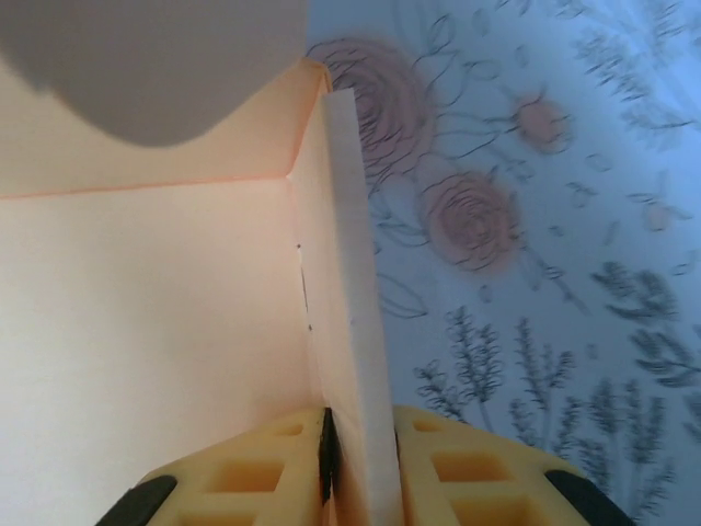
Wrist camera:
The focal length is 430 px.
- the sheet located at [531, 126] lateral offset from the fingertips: Right 5.1 cm.
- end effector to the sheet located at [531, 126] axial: 6.0 cm.
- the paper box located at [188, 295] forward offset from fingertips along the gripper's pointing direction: 1.5 cm.
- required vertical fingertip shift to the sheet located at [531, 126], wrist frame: Up 5.5 cm.
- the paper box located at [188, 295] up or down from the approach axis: Up.
